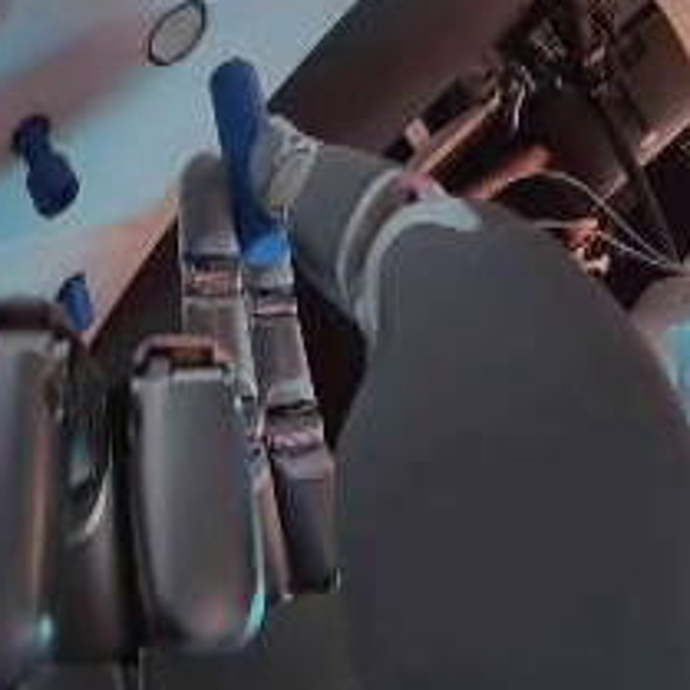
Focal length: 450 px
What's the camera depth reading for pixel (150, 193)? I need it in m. 0.199
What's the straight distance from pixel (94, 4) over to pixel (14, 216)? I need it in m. 0.068
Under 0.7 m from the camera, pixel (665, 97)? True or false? False.
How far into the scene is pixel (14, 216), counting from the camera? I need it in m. 0.126
